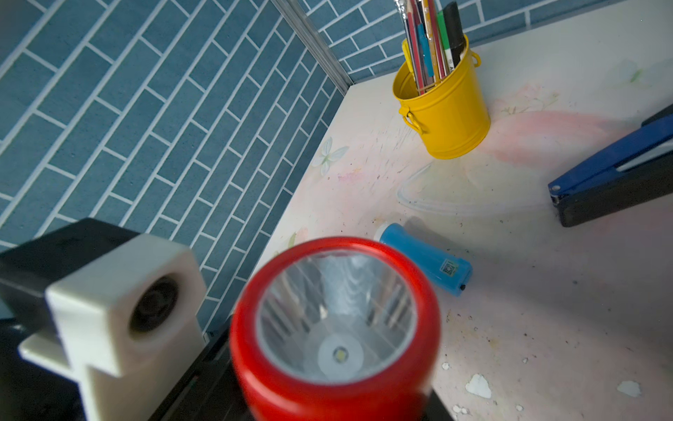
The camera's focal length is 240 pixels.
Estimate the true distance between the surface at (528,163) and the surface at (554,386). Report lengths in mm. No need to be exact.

215mm.

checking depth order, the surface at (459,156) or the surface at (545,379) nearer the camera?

The surface at (545,379).

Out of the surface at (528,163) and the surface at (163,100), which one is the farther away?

The surface at (163,100).

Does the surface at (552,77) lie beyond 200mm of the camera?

Yes.

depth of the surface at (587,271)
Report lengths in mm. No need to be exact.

212mm.

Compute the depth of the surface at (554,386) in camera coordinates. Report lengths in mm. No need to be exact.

195mm.

